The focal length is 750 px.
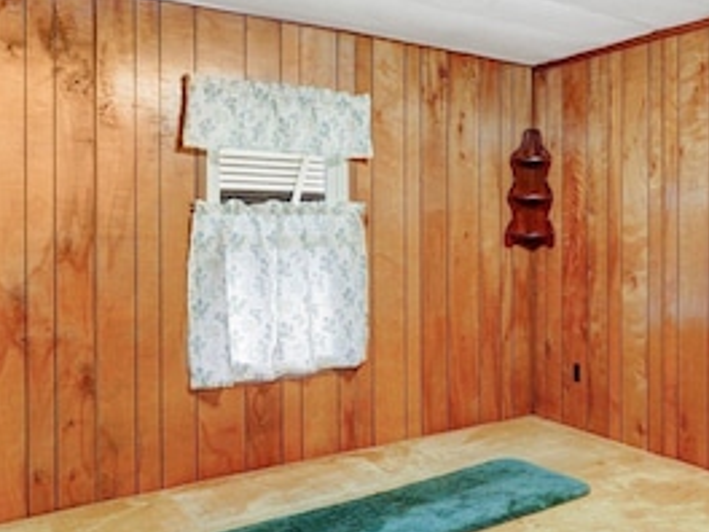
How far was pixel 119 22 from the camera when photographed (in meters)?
3.69

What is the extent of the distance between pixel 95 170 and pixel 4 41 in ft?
1.99

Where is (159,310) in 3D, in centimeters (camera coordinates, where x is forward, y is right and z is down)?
(384, -84, 20)

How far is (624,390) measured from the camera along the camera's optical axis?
13.2ft

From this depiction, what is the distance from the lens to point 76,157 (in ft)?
12.0

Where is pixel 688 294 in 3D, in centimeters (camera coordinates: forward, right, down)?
(357, 172, 15)

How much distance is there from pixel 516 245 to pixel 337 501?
77.0 inches

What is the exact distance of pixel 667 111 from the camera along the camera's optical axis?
3.67 metres

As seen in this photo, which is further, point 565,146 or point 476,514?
point 565,146

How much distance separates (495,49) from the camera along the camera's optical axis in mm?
4313

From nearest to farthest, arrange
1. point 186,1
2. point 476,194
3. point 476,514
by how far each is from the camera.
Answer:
point 476,514
point 186,1
point 476,194

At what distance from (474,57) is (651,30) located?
3.78 ft

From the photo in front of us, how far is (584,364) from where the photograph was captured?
4.32 meters

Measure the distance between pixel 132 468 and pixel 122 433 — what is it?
17 centimetres

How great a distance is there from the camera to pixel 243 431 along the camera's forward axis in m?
4.03

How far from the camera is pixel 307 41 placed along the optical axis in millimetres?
4045

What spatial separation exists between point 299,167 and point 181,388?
1.22 m

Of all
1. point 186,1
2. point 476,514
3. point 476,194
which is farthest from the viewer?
point 476,194

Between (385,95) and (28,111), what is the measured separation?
167 cm

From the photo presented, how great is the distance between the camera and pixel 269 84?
12.9 ft

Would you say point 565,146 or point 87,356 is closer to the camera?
point 87,356

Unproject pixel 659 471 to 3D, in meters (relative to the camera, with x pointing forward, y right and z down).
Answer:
(3.55, 1.53, 1.05)
